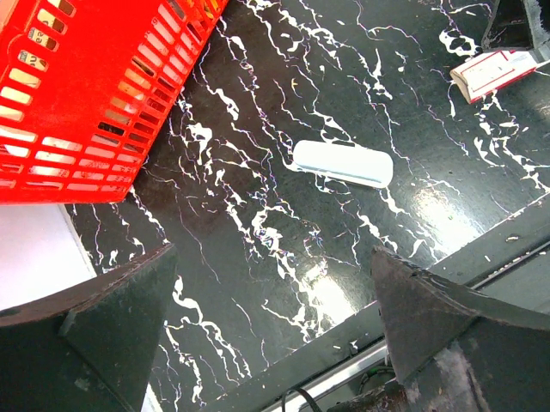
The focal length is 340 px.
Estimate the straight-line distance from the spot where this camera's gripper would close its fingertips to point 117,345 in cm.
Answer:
7.2

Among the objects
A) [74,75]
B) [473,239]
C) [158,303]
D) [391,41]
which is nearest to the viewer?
[158,303]

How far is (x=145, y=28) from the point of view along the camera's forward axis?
1.114ft

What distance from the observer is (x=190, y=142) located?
44.4 centimetres

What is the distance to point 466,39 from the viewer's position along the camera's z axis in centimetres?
36.1

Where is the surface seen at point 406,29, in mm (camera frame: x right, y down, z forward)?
(149, -206, 380)

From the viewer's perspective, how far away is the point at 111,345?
91 mm

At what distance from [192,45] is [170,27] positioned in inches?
2.09

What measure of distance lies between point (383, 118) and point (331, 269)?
0.18m

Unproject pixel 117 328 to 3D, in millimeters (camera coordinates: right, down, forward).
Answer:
(-45, 34, 95)

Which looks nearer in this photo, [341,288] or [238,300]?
[341,288]

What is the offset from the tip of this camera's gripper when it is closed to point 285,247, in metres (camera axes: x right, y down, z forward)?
(0.013, 0.026, 0.247)

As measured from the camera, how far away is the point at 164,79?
1.326 ft

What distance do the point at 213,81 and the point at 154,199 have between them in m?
0.18

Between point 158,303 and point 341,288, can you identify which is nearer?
point 158,303

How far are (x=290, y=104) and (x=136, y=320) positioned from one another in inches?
13.81

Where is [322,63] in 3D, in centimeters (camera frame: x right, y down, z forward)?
(5.6, -17.6, 40.4)

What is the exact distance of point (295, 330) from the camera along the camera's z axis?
0.38m

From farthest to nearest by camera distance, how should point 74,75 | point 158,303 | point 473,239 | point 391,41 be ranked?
1. point 391,41
2. point 473,239
3. point 74,75
4. point 158,303

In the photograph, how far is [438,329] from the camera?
3.46 inches

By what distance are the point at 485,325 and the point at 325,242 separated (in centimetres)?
31.5

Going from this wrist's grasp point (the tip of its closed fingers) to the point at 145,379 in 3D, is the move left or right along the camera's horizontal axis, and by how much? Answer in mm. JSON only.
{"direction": "left", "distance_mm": 44}

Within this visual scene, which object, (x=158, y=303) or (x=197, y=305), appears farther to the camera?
(x=197, y=305)

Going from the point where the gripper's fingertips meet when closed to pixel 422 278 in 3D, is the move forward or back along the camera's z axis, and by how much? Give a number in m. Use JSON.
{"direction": "back", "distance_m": 0.046}

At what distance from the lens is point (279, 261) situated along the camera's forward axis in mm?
396

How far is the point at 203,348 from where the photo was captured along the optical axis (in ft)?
1.35

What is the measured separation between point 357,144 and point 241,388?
1.046 ft
